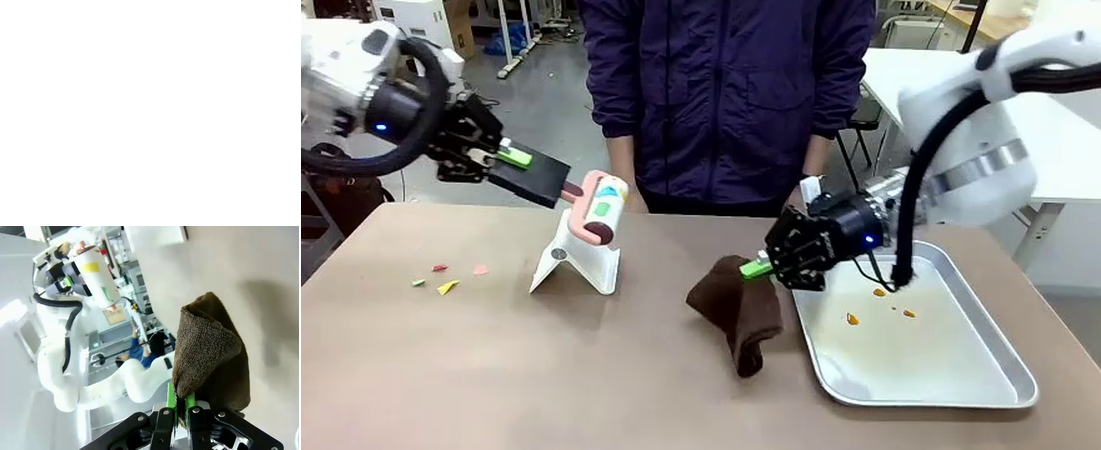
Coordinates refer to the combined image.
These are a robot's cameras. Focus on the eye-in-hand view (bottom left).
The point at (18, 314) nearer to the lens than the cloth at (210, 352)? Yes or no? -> No.
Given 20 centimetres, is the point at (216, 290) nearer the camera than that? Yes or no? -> No.
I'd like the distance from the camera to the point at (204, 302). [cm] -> 12.7 centimetres.
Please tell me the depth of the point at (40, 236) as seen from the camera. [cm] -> 360.8 centimetres.
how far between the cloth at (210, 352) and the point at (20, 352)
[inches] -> 103.8 inches.
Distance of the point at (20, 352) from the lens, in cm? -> 197.4 centimetres.
